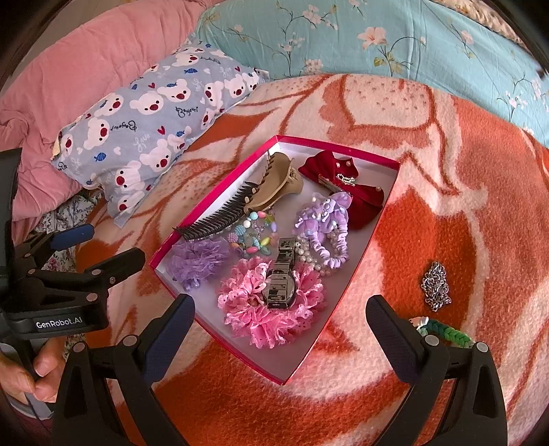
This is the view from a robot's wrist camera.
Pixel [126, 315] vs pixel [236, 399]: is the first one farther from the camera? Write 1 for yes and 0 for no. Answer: 1
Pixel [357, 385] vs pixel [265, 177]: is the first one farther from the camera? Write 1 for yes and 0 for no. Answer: 0
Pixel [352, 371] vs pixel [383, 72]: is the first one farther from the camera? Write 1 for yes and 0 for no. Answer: 0
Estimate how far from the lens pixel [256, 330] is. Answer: 16.9 centimetres
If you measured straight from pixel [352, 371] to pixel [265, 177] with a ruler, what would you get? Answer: 24.1 centimetres
